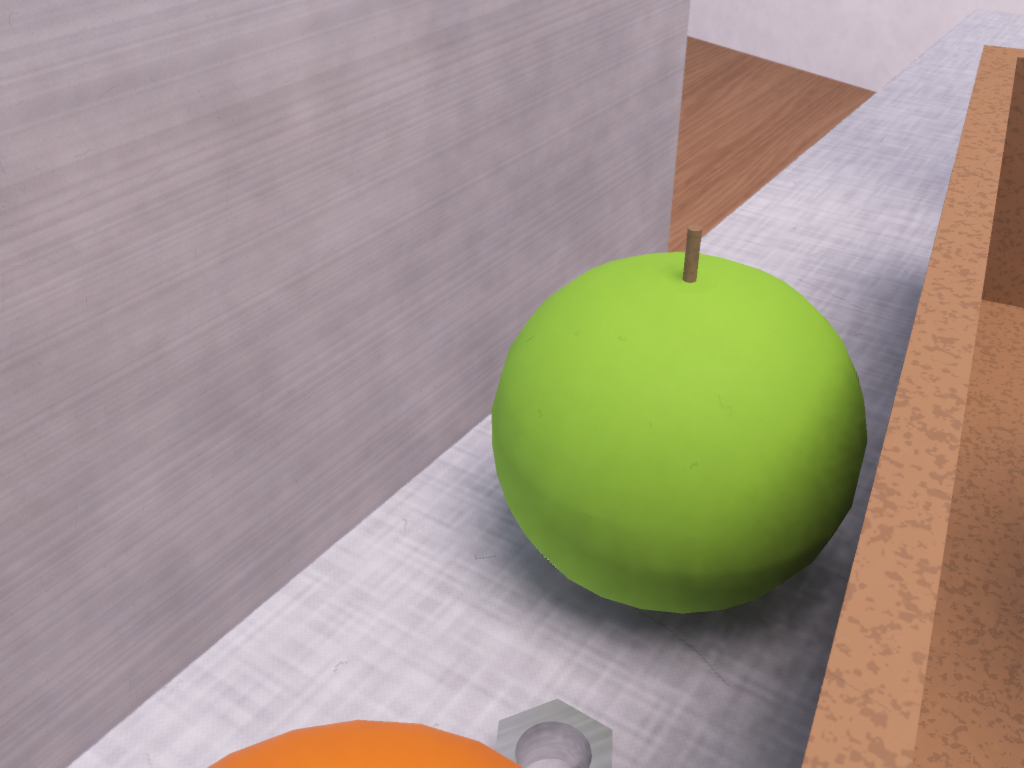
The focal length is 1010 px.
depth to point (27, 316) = 361 mm
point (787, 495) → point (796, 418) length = 13 mm
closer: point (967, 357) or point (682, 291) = point (967, 357)
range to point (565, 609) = 205 mm
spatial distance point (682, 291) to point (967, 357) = 50 mm
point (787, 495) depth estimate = 169 mm
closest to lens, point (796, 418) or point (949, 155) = point (796, 418)
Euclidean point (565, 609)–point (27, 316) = 252 mm
